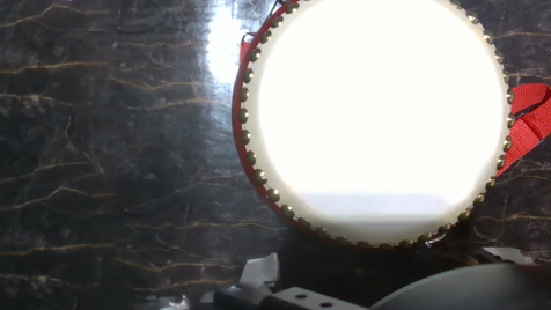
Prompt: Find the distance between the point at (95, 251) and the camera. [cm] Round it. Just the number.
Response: 43

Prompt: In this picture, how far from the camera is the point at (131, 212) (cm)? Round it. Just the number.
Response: 43

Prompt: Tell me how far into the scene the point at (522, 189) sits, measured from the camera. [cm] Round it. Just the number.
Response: 42

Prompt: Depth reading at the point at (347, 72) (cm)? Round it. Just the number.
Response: 31

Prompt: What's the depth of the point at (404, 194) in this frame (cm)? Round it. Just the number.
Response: 31

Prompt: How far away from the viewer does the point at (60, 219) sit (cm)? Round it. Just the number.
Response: 43

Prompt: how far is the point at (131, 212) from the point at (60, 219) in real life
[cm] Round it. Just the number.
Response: 6

